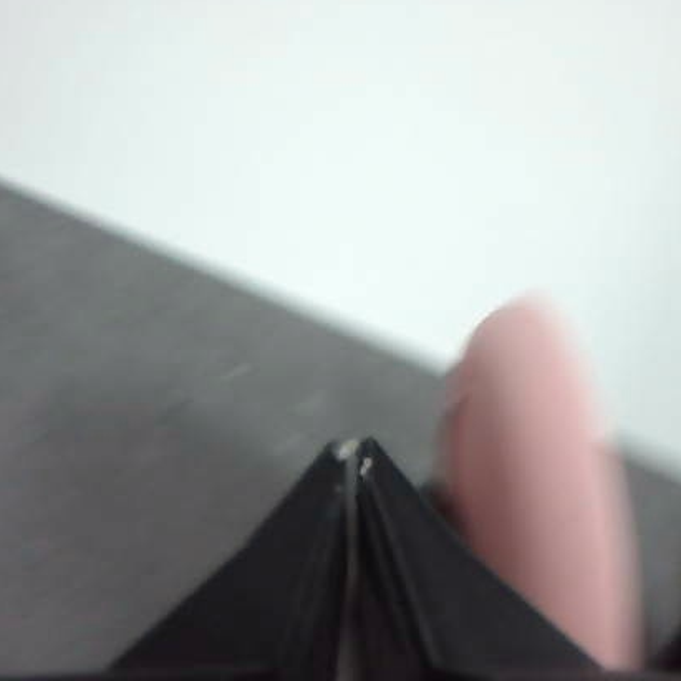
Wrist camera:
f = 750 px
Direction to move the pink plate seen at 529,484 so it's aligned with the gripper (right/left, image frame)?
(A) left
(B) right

(A) left

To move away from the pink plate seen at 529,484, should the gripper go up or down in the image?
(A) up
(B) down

(A) up

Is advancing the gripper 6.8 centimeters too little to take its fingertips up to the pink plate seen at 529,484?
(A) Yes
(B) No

(A) Yes

